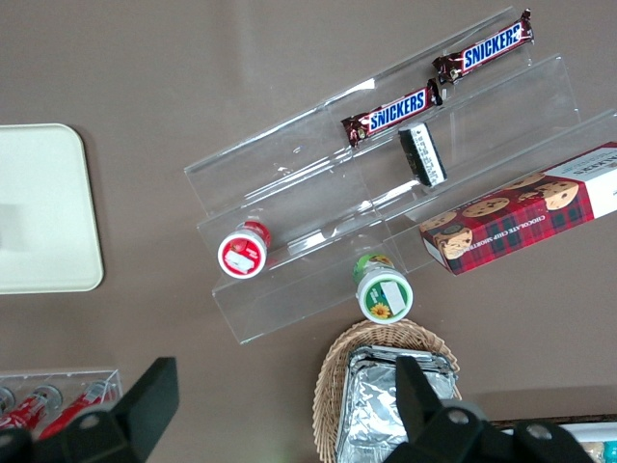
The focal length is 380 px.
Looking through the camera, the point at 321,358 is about 630 mm away.
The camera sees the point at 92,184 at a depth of 573 mm.
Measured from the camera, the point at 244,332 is 499 mm away.
